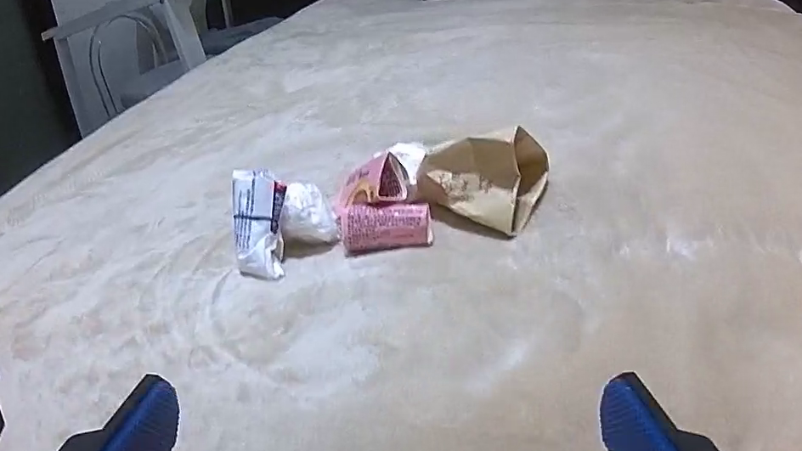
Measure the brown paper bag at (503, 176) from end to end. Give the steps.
Actual size: about 8.8 cm
Opposite edges: (435, 147), (541, 193)
Apparent size = sqrt((541 - 435)^2 + (193 - 147)^2) = 116 px
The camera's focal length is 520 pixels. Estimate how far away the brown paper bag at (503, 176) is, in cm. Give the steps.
Depth = focal length * actual size / apparent size = 520 * 8.8 / 116 = 39.4 cm
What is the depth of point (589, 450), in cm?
21.1
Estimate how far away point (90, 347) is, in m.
0.33
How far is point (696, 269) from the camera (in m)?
0.28
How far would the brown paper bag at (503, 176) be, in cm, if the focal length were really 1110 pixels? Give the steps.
Depth = focal length * actual size / apparent size = 1110 * 8.8 / 116 = 84.2 cm
